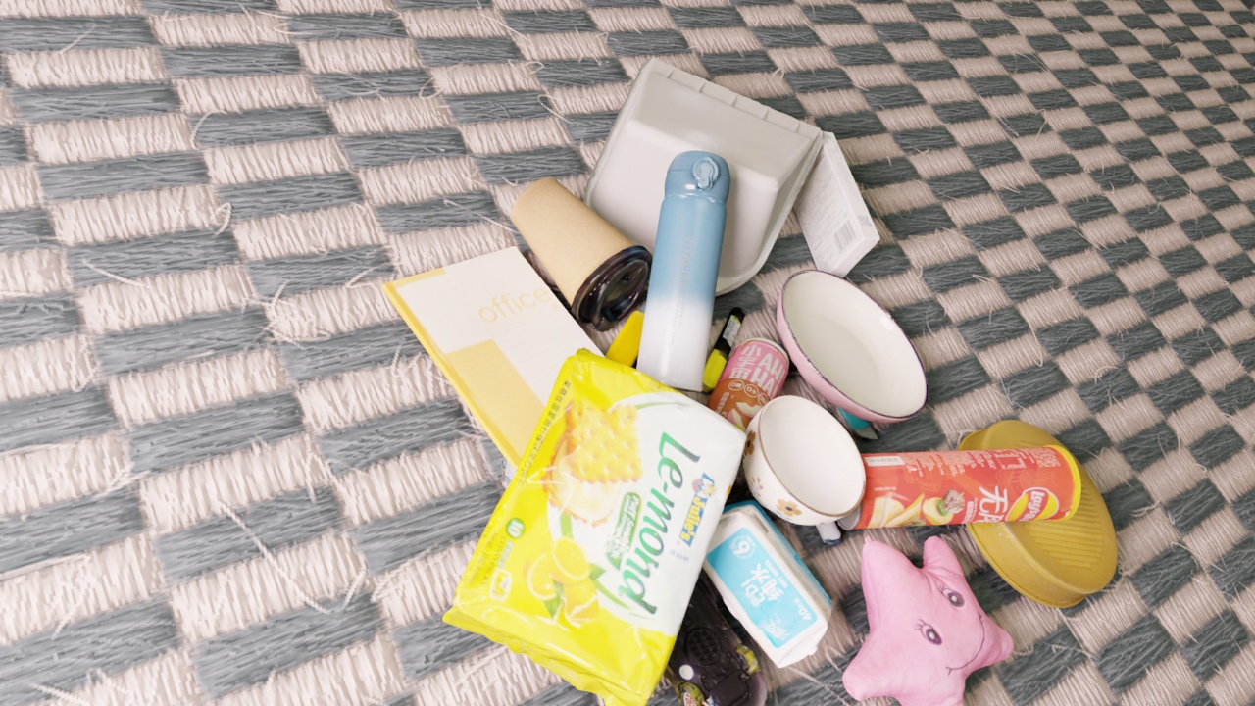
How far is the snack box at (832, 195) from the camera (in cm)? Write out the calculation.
Endpoints: (822, 133), (873, 248)
Actual size ≈ 14.5 cm
Size in pixels = √((873 − 822)² + (248 − 133)²) = 126 px
Focal length ≈ 900 px
Distance from the camera = focal length × actual size / size in pixels = 900 × 14.5 / 126 = 103.6 cm
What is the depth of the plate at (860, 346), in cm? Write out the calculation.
Endpoints: (785, 282), (916, 413)
Actual size ≈ 19.5 cm
Size in pixels = √((916 − 785)² + (413 − 282)²) = 185 px
Distance from the camera = focal length × actual size / size in pixels = 900 × 19.5 / 185 = 94.9 cm
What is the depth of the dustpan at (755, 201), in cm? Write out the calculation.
Endpoints: (607, 137), (786, 219)
Actual size ≈ 21.1 cm
Size in pixels = √((786 − 607)² + (219 − 137)²) = 197 px
Distance from the camera = focal length × actual size / size in pixels = 900 × 21.1 / 197 = 96.4 cm
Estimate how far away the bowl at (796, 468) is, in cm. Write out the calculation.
Endpoints: (802, 397), (802, 525)
Actual size ≈ 11.0 cm
Size in pixels = 525 − 397 = 128 px
Distance from the camera = focal length × actual size / size in pixels = 900 × 11.0 / 128 = 77.3 cm
